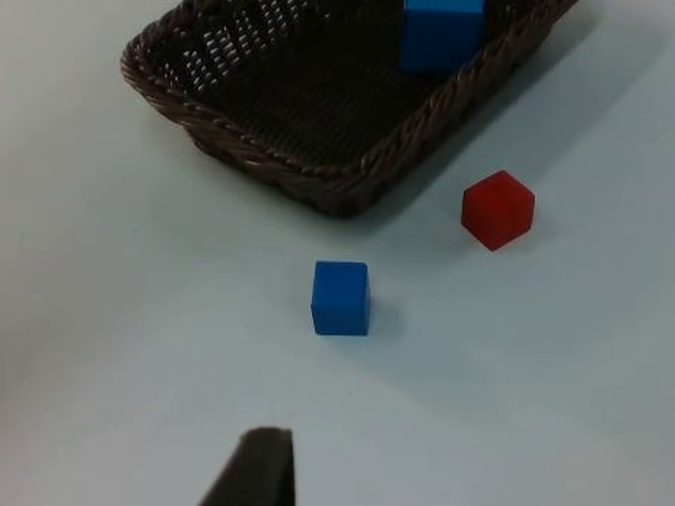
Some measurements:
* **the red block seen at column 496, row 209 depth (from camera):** 0.497 metres
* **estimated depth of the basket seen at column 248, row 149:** 0.493 metres
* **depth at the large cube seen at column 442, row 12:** 0.559 metres
